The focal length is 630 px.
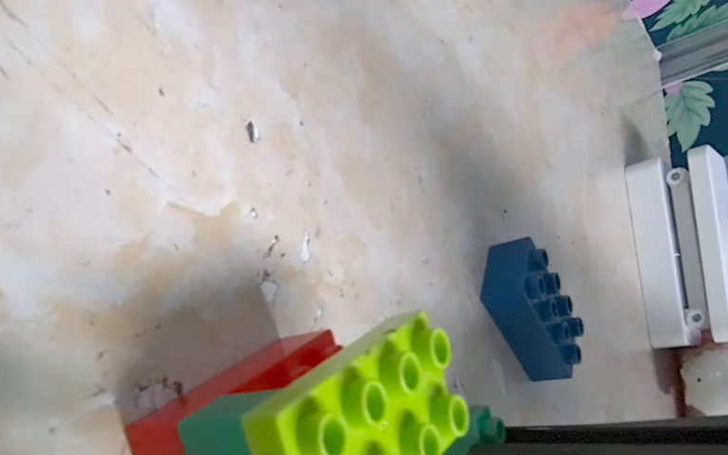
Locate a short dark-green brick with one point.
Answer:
(464,452)

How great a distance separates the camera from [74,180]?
14.0cm

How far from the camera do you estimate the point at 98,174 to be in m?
0.146

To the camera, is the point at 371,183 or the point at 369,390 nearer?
the point at 369,390

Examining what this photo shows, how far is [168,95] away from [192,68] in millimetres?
15

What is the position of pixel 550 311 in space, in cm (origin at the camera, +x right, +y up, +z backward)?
(8.1, -3.8, -31.5)

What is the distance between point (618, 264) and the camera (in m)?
0.533

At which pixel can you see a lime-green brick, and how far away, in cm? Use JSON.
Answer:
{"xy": [356, 442], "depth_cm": 12.7}

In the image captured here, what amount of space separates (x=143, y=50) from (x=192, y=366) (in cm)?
8.1

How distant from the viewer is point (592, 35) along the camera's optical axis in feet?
1.990

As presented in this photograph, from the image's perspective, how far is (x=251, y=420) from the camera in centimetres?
11.4

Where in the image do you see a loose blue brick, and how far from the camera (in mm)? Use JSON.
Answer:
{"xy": [533, 304], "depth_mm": 310}

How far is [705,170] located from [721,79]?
32.5cm

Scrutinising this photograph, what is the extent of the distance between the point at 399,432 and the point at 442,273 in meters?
0.149

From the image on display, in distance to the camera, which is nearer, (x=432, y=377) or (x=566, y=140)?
(x=432, y=377)

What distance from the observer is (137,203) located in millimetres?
154

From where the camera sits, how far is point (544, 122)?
17.54 inches

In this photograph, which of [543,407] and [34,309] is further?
[543,407]

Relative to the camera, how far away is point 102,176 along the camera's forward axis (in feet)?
0.481

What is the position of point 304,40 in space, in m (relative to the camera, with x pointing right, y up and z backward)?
(-0.024, 0.061, -0.237)
